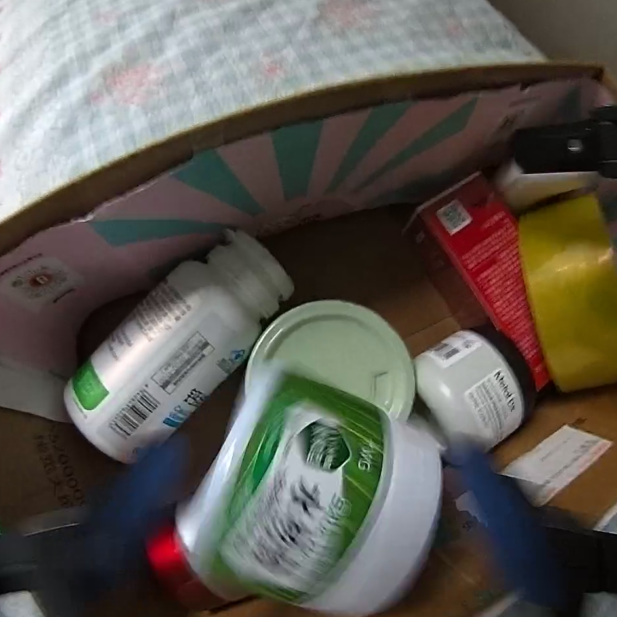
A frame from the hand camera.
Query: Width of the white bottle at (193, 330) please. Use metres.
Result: 0.045 m
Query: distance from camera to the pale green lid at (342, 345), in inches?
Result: 6.3 in
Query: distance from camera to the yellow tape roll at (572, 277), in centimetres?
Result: 14.0 cm
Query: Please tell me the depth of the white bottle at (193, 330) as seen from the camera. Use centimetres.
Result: 14.7 cm
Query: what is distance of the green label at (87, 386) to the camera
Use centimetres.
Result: 14.0 cm
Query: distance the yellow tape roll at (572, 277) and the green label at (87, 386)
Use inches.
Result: 7.8 in
